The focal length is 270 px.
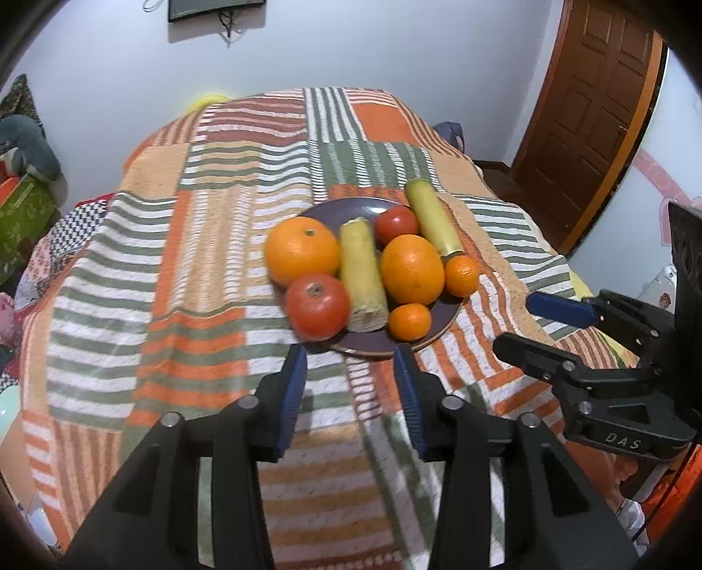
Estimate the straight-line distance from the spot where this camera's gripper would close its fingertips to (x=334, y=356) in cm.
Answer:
8.3

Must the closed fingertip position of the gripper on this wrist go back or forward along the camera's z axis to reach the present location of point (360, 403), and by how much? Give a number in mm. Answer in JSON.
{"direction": "forward", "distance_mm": 55}

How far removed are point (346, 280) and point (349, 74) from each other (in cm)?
125.5

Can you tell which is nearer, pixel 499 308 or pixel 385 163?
pixel 499 308

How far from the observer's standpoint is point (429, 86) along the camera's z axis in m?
1.161

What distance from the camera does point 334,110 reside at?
0.470 meters

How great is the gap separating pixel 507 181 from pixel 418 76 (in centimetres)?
117.1

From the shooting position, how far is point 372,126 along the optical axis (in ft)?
1.498

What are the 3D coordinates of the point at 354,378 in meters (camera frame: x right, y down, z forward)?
(0.002, 0.073, 0.199)

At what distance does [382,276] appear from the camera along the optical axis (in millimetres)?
225

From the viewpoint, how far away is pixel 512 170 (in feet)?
5.857

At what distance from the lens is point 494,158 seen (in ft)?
5.882

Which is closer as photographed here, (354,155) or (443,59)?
(354,155)

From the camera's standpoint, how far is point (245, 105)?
409mm

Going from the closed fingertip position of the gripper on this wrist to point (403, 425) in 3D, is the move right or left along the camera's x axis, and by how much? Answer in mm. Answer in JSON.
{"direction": "right", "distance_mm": 38}

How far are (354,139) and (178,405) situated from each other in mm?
450

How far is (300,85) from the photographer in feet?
3.180

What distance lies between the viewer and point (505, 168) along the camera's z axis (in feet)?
6.034

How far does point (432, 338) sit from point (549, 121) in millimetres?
2110

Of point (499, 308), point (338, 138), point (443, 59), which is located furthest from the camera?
point (443, 59)

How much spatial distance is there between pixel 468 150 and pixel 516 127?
53.8cm

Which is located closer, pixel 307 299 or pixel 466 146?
pixel 307 299

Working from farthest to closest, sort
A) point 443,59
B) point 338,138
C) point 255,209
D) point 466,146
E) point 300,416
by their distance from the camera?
point 466,146, point 443,59, point 338,138, point 255,209, point 300,416

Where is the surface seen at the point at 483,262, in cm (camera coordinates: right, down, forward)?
(15.4, -2.4, 29.0)

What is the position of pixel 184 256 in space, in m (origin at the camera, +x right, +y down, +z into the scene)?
(-0.184, -0.029, 0.255)

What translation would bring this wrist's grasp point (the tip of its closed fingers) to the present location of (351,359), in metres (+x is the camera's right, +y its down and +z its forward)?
(0.000, 0.026, 0.079)

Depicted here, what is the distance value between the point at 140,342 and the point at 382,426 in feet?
0.730
